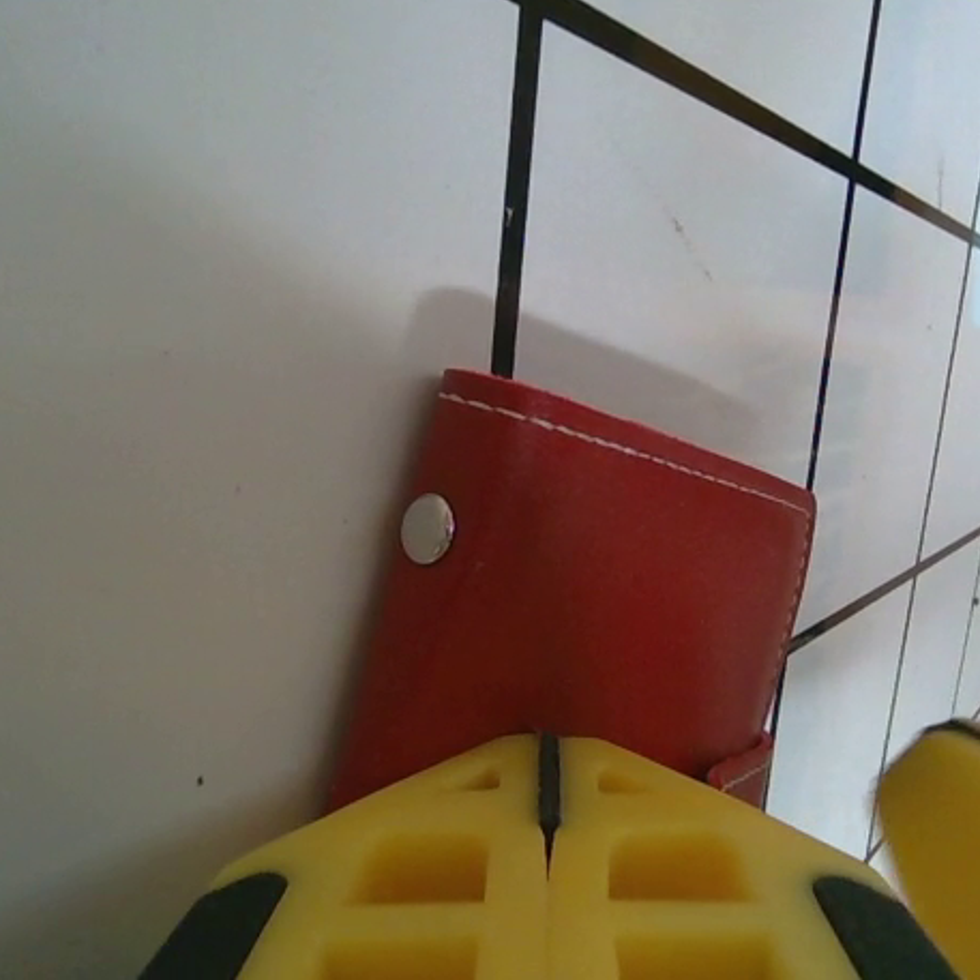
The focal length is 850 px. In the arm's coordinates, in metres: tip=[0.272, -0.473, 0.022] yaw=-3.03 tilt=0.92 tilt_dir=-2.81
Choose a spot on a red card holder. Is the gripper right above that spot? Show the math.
Red card holder: at (612, 592)
Where the gripper would land: (453, 733)
Offset right in the image ≈ 0.011 m
Offset up in the image ≈ 0.019 m
Image right, in the arm's axes = (cos(yaw), sin(yaw)) = (cos(-3.03), sin(-3.03)) = (-0.994, -0.111)
Image up, in the arm's axes = (-sin(yaw), cos(yaw)) = (0.111, -0.994)
Move = offset right × image right + offset up × image up = 0.011 × (-0.994, -0.111) + 0.019 × (0.111, -0.994) = (-0.009, -0.020) m
Goal = tip + move = (0.272, -0.473) + (-0.009, -0.020) = (0.263, -0.493) m
Length of the move = √((-0.009)² + (-0.020)²) = 0.022 m
Lined up (within 0.02 m)? 0.022 ≥ 0.02, so no
